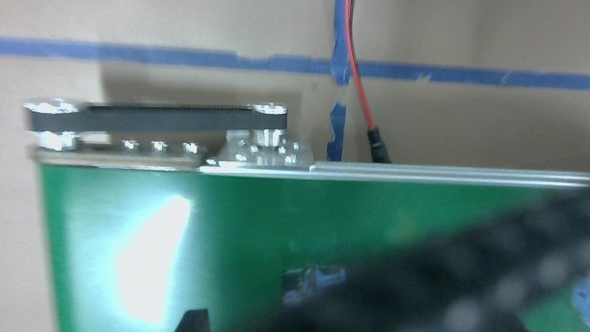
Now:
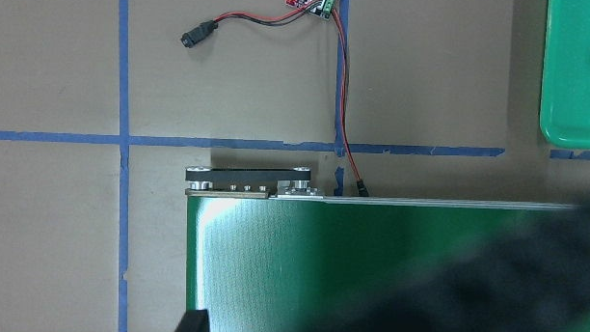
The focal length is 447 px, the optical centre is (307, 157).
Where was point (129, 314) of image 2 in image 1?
out of view
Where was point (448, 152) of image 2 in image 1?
[530, 81]
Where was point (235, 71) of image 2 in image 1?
out of view
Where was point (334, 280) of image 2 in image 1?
hidden
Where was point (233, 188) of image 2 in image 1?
[132, 147]
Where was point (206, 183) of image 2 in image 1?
[76, 138]
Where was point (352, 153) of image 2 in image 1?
[363, 79]
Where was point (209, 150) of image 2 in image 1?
[96, 64]
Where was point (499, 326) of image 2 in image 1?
on the gripper
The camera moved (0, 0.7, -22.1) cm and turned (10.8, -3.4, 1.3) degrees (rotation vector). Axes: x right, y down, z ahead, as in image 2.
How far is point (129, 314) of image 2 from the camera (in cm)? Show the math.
Match in image 1: out of view, so can't triangulate
Depth by eye ≈ 51.4 cm
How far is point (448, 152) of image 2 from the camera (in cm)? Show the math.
Match in image 1: (530, 81)
Lens distortion: small
With the camera's turn undone = (530, 81) rotated by (-10.8, 3.4, -1.3) degrees = (560, 160)
Disparity in x = 560 - 448 = 112 px
Pixels from centre = 560 - 307 = 253 px
Depth = (focal length · move right - pixels from centre · move ahead) / disparity = (447 · 0 - 253 · (-22.1)) / 112 = (0 - (-5591.3)) / 112 = 5591.3 / 112 = 49.9 cm
